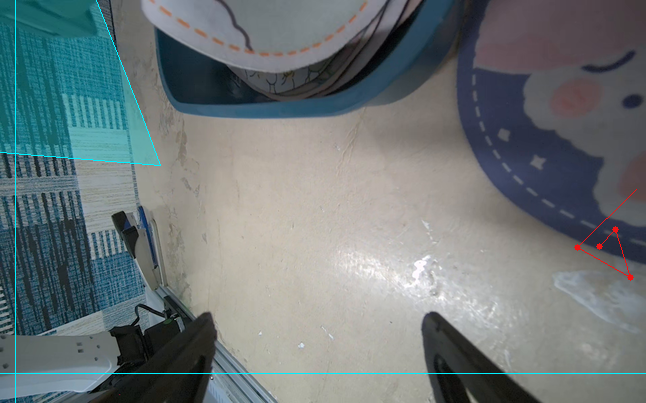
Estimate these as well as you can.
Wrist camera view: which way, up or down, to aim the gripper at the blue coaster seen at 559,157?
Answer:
Up.
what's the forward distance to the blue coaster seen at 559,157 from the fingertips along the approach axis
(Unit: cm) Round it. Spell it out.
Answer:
Four centimetres.
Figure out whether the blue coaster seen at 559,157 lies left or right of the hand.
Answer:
Right.
